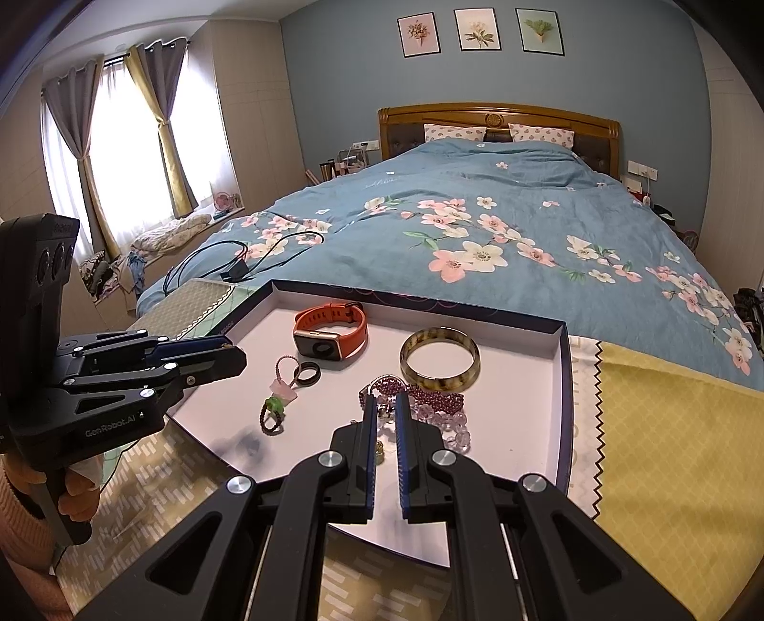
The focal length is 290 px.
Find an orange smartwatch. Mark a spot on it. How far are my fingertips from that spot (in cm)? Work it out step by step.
Where the fingertips would meet: pixel (386, 411), depth ≈ 12.9 cm
Orange smartwatch: pixel (330, 334), depth ≈ 22.8 cm
Forward = object depth − fingertip depth = 22.8 − 12.9 = 9.9 cm
Right of the fingertips ≈ -4.3 cm
Down from the fingertips ≈ -3.4 cm
Total distance = √(forward² + right² + down²) = √(9.9² + (-4.3)² + (-3.4)²) = 11.3 cm
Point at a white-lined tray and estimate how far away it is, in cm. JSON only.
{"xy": [525, 430], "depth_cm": 16.9}
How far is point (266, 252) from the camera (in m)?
0.747
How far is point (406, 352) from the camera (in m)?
0.230
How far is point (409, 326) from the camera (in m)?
0.260
